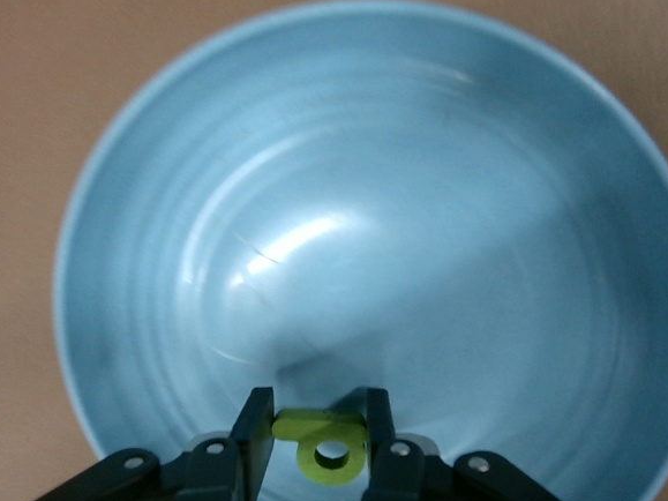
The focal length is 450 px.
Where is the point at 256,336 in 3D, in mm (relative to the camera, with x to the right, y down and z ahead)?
(-28, 32, 164)

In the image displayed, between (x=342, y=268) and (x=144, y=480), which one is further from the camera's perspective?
(x=342, y=268)

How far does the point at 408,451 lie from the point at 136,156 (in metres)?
0.120

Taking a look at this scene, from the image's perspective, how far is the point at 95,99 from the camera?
6.38 inches

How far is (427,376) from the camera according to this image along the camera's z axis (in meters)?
0.156

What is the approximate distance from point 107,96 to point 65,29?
2.6 centimetres

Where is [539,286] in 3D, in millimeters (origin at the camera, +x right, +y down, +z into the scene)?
(67, 12, 144)

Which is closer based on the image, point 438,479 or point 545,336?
point 438,479

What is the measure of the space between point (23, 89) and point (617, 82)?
20.2 centimetres

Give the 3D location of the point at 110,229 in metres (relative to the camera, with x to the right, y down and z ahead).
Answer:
(-0.075, -0.007, 0.152)

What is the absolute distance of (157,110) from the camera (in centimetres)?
13.6

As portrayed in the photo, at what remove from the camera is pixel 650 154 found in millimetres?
113

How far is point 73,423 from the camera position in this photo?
18.9 centimetres

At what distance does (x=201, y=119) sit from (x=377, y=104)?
0.056m

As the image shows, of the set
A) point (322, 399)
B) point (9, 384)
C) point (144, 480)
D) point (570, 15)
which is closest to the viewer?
point (144, 480)

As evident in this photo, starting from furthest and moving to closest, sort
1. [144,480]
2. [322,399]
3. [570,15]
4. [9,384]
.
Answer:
[9,384] > [322,399] > [570,15] > [144,480]

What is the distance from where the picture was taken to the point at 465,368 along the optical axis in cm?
15.4

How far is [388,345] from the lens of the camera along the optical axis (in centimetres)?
15.7

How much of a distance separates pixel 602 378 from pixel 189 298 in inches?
5.66

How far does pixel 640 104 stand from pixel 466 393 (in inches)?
4.28

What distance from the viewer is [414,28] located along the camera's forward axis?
0.393ft

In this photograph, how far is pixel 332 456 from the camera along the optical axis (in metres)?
0.160

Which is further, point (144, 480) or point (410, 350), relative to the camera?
point (410, 350)
